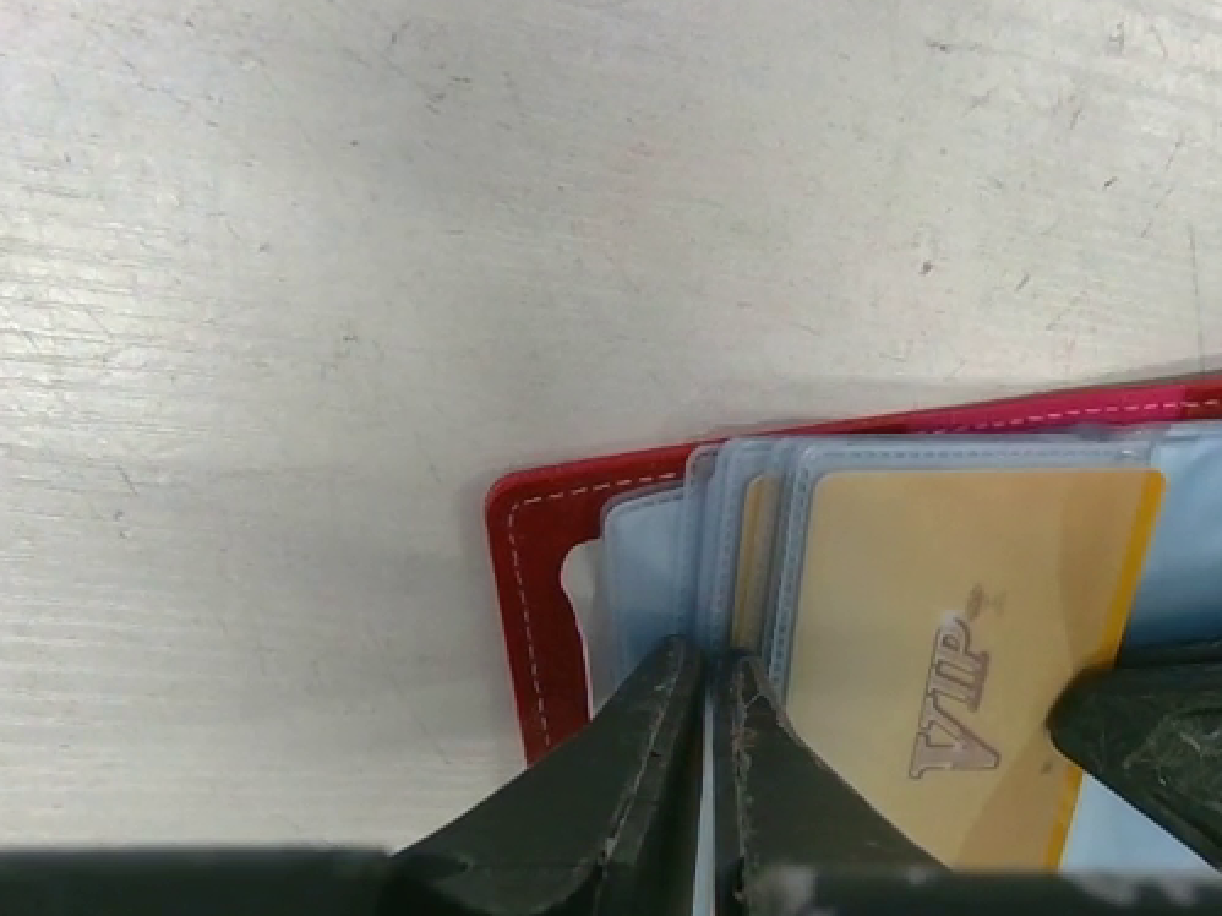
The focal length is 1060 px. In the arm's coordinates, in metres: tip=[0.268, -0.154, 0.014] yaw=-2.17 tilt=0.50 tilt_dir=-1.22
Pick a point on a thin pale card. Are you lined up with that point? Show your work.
Thin pale card: pixel (968, 566)
Going straight down, the gripper lands at: (691, 632)
Error right in the image ≈ 0.039 m
Error up in the image ≈ 0.011 m
Image right, in the arm's axes = (cos(yaw), sin(yaw)) = (cos(-2.17), sin(-2.17)) = (-0.564, -0.826)
Image up, in the arm's axes = (-sin(yaw), cos(yaw)) = (0.826, -0.564)
Move = error right · image right + error up · image up = 0.039 · (-0.564, -0.826) + 0.011 · (0.826, -0.564) = (-0.013, -0.038) m
Target = tip + move = (0.268, -0.154) + (-0.013, -0.038) = (0.255, -0.192) m
Distance to move = √((-0.013)² + (-0.038)²) = 0.040 m
Lined up (within 0.02 m)? 0.040 ≥ 0.02, so no
